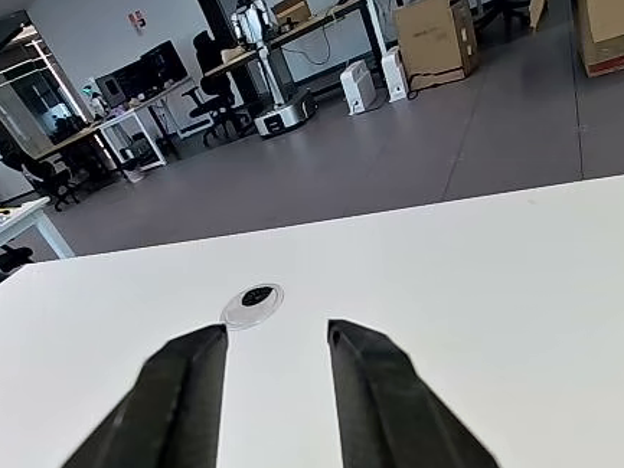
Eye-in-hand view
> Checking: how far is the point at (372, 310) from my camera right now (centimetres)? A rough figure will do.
About 32 cm.
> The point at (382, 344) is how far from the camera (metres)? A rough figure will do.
About 0.08 m.
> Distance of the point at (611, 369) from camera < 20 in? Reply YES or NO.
YES.
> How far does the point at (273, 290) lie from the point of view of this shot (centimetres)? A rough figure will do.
About 39 cm.
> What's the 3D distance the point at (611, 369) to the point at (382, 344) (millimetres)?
About 192 mm.
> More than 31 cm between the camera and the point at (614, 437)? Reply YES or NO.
NO.
